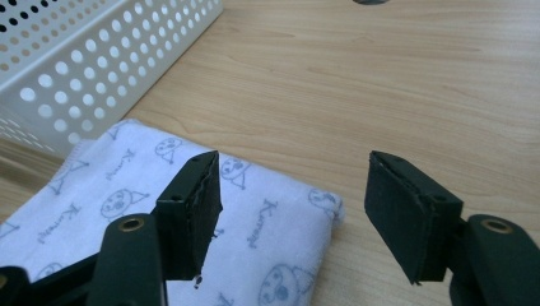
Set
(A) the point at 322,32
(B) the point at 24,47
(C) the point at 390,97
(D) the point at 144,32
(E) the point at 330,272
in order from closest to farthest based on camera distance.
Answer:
(E) the point at 330,272 → (C) the point at 390,97 → (D) the point at 144,32 → (A) the point at 322,32 → (B) the point at 24,47

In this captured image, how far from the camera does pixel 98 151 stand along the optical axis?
20.0 centimetres

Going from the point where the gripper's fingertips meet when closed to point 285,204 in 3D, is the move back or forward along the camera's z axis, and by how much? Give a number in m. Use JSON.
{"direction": "forward", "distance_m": 0.030}

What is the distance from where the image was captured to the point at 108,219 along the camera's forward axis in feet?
0.544

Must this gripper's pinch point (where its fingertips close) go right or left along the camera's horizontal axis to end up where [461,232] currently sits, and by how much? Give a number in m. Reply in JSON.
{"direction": "right", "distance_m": 0.039}

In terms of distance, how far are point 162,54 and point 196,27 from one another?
0.063m

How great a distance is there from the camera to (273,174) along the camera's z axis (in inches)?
6.45

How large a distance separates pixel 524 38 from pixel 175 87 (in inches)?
12.81

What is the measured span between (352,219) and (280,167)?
61 millimetres

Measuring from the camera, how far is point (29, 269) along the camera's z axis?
0.495ft

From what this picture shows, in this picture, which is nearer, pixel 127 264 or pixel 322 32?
pixel 127 264

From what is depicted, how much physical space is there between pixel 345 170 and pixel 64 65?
0.216 meters

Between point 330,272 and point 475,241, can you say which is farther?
point 330,272

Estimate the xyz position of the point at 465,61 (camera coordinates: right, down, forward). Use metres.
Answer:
(0.170, -0.079, 0.238)

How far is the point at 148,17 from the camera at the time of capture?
258 millimetres

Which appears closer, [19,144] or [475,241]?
[475,241]

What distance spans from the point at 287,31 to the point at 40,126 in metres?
0.249

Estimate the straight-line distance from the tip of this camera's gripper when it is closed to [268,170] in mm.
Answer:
55

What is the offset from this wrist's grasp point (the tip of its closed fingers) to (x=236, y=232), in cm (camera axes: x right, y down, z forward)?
(-2.6, 3.6, 3.4)

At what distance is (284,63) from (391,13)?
0.454ft

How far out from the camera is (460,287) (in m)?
0.065

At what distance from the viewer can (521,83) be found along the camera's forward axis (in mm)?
213

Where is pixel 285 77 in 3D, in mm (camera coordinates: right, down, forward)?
(16, -72, 263)

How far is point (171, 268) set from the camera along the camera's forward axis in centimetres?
7.2

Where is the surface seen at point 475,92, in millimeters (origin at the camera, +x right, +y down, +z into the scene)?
(161, -47, 215)

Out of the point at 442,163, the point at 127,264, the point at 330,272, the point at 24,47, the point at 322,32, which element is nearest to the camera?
the point at 127,264

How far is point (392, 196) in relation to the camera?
8.4cm
